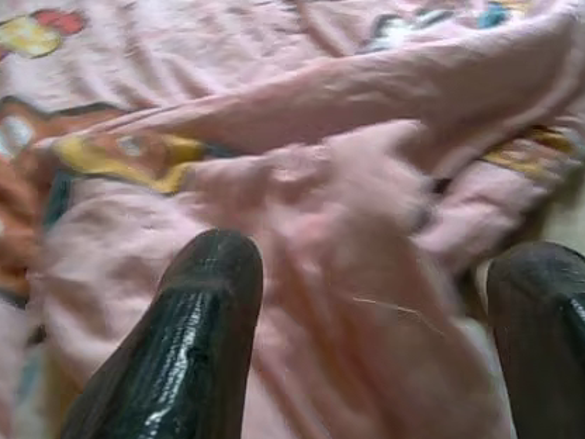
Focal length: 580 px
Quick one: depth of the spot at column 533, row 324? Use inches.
roughly 3.1 in

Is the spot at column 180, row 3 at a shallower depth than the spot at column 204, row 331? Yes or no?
no

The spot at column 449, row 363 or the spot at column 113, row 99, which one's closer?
the spot at column 449, row 363

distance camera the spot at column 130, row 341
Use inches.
roughly 2.7 in

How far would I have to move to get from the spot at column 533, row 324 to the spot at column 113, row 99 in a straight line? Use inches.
roughly 16.9 in

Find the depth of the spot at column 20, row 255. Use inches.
roughly 13.7 in

